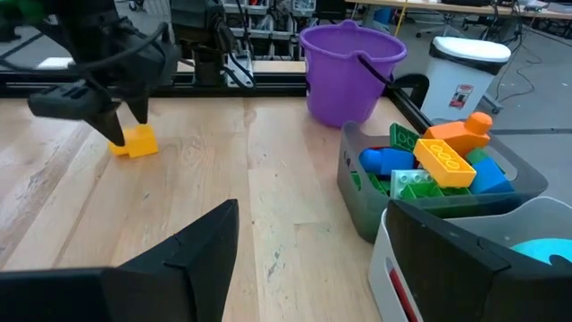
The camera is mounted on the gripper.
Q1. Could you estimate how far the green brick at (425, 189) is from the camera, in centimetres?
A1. Roughly 29 cm

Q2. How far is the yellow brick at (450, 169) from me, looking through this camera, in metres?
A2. Roughly 0.28 m

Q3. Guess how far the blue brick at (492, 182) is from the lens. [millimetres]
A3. Roughly 283 mm

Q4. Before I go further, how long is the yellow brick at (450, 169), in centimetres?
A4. Roughly 7 cm

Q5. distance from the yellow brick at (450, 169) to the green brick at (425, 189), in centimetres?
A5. Roughly 3 cm

